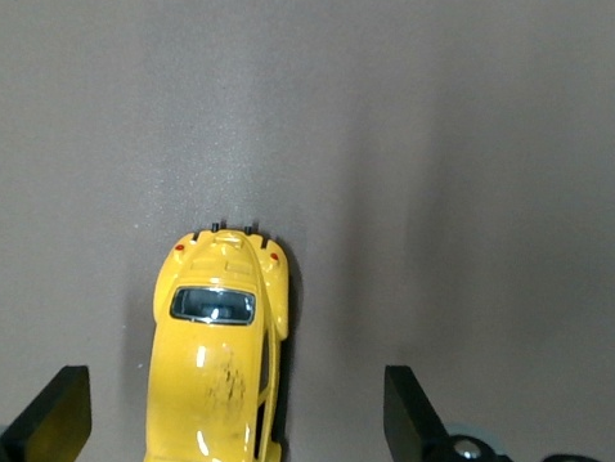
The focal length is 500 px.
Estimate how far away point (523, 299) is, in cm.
16.9
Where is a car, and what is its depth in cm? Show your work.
Position in the image: (221, 287)
Endpoints: (153, 355), (278, 365)
Apparent size = sqrt((278 - 153)^2 + (365 - 355)^2) = 125 px
Physical size: about 3.8 cm
Depth = focal length * physical size / apparent size = 500 * 3.8 / 125 = 15.2 cm
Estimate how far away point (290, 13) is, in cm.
17.8
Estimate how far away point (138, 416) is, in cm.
18.3
